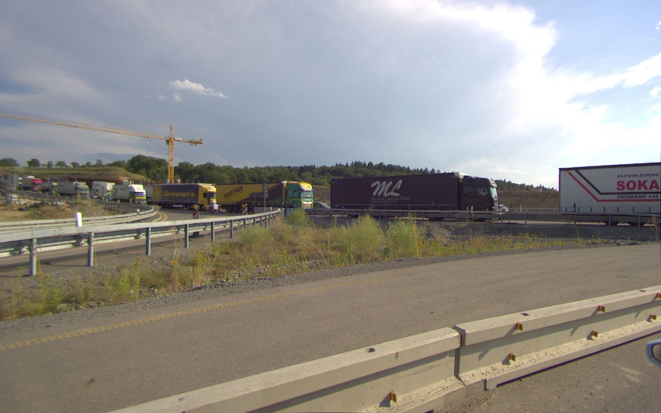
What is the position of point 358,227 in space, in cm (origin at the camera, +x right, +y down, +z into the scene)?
(103, 73, 1376)

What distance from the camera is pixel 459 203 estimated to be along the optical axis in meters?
28.9

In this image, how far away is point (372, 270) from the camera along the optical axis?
7160 millimetres

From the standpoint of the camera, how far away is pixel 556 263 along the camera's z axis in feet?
27.5

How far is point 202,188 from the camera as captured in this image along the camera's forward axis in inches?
2019

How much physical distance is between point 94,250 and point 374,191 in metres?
26.3

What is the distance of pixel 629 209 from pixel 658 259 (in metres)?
14.3

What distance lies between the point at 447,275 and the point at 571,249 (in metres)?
6.60

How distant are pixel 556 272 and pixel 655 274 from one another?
2.09m

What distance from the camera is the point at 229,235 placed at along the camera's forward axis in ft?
54.8

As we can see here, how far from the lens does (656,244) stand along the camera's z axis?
1213 centimetres

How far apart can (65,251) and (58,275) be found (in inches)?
129

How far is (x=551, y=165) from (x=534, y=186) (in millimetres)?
27762

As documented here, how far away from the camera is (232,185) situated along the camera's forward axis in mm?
46895

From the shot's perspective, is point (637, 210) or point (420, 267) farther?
point (637, 210)

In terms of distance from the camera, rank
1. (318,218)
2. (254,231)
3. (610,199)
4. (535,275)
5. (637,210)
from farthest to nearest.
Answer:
1. (318,218)
2. (610,199)
3. (637,210)
4. (254,231)
5. (535,275)

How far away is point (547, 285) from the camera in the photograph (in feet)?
20.3

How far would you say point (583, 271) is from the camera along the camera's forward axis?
7.41 m

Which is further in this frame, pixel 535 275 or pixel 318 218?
pixel 318 218

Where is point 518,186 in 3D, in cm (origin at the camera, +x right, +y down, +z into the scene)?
(2748, -324, 5028)

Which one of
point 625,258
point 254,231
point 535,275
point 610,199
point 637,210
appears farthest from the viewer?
point 610,199

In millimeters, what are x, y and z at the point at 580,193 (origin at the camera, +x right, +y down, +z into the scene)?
(17584, -1053, 24071)

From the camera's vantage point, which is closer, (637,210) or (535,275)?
(535,275)
